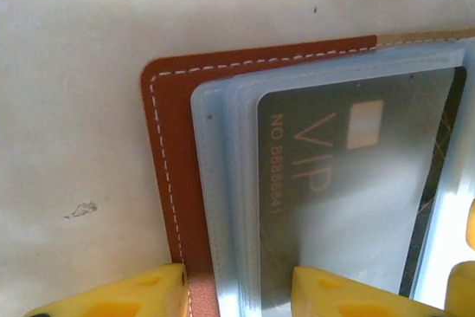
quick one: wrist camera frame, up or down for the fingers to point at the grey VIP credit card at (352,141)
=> Up in the wrist-cam view.
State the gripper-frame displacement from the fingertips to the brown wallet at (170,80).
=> 1.5 centimeters left, 5.5 centimeters up and 0.1 centimeters forward to get there.
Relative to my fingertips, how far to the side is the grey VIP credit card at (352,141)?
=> 2.6 centimeters right.
